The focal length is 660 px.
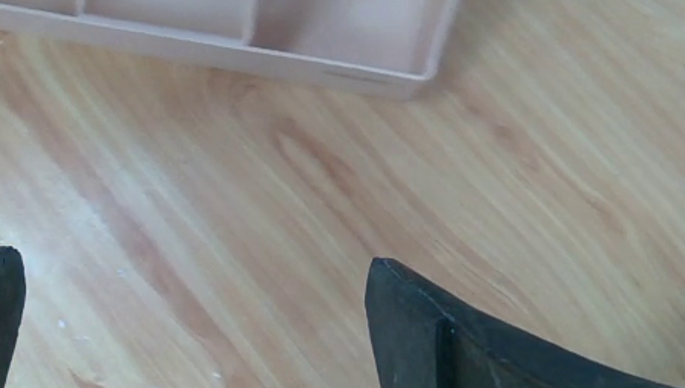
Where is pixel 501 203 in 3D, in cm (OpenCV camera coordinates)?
(7.5, 0.5, 33.8)

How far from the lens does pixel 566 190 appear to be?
0.34m

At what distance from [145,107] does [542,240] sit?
206 millimetres

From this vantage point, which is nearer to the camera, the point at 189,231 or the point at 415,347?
the point at 415,347

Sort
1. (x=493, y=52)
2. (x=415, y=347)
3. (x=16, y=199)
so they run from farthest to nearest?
1. (x=493, y=52)
2. (x=16, y=199)
3. (x=415, y=347)

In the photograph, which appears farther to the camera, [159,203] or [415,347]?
[159,203]

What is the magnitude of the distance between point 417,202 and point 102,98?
0.17 meters

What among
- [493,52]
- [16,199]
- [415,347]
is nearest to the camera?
[415,347]

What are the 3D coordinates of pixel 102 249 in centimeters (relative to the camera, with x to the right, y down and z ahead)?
(-12.1, 2.9, 31.8)

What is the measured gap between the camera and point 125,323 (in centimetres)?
31.6

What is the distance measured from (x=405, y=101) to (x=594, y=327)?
0.457 ft

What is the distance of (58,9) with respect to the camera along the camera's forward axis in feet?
1.06

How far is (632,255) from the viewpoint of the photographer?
341 millimetres

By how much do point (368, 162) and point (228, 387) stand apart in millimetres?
131

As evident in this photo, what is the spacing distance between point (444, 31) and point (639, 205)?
0.13m

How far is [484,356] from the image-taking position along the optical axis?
8.9cm

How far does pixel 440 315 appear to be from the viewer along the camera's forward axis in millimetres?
105

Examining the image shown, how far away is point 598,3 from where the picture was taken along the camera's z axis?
1.152ft

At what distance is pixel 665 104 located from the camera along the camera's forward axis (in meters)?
0.35

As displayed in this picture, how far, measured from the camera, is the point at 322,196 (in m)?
0.33

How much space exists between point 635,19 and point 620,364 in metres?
0.17

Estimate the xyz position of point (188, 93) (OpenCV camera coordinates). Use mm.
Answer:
(-79, -51, 329)

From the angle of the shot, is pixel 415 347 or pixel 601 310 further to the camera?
pixel 601 310
